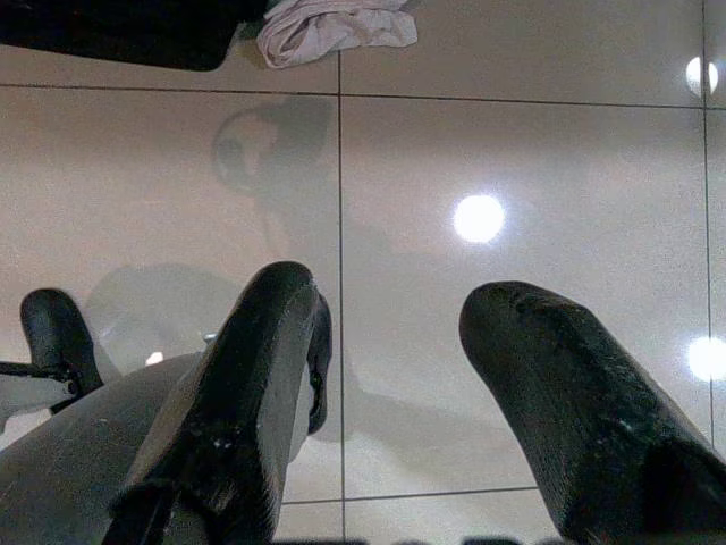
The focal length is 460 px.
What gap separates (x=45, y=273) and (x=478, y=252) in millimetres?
593

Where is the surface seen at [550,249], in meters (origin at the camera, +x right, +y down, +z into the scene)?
(0.272, -0.035, 0.674)

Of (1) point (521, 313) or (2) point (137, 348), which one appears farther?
(2) point (137, 348)

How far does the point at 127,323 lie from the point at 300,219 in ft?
0.892

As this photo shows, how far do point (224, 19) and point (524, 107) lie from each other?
429mm

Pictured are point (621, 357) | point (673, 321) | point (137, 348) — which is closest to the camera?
point (621, 357)

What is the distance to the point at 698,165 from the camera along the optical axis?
2.313 ft

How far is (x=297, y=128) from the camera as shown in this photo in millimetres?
633

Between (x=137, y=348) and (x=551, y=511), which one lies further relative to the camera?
(x=137, y=348)

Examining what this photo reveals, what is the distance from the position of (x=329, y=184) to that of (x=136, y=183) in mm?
261

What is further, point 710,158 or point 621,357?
point 710,158

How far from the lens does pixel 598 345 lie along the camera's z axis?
66 millimetres

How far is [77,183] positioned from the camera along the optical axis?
2.001 feet

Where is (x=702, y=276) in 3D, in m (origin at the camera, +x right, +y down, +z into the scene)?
(0.519, 0.004, 0.706)

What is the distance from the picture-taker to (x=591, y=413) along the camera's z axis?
2.39 inches

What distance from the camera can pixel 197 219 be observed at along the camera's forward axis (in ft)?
2.050

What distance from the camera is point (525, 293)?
8.4 centimetres

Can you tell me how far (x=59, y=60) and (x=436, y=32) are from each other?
515 mm

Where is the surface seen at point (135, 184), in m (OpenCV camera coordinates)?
(-0.312, -0.120, 0.617)

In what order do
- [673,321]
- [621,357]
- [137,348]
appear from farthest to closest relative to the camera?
[673,321], [137,348], [621,357]

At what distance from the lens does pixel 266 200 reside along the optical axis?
2.075 feet

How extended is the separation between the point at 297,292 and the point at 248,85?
61.7 cm

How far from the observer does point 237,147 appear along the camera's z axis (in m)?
0.627
